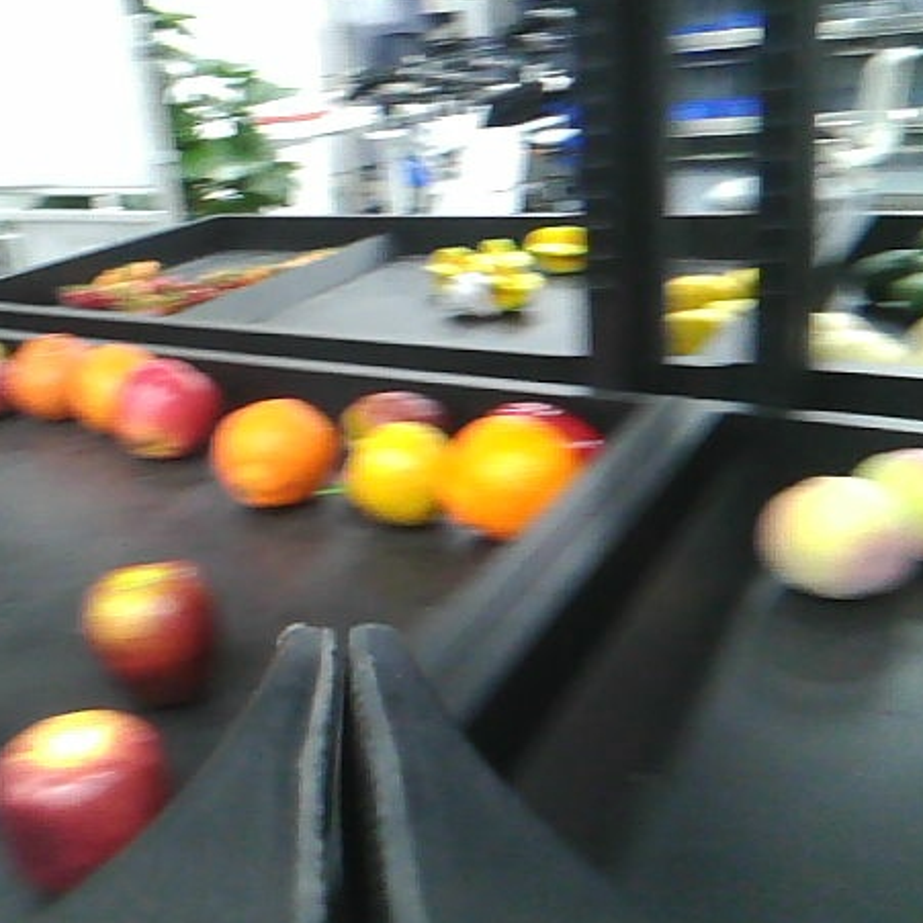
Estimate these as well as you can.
Let's figure out how wide the dark red apple at (168, 404) is. No need to be exact. Answer: About 9 centimeters.
What distance separates the dark red apple at (168, 404) from the camera? No need to be exact. Answer: About 97 centimeters.
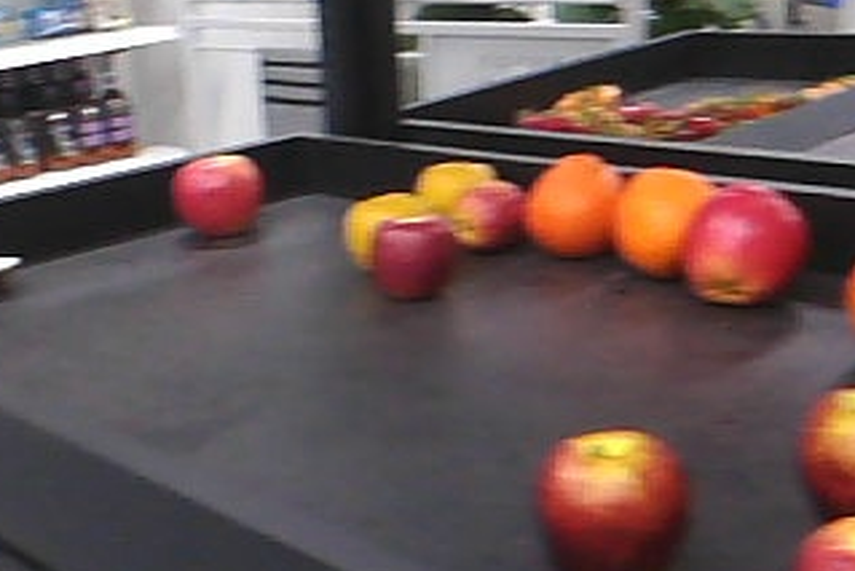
What distance separates the dark red apple at (218, 188) from the camera? No need to be exact. Answer: About 143 centimeters.
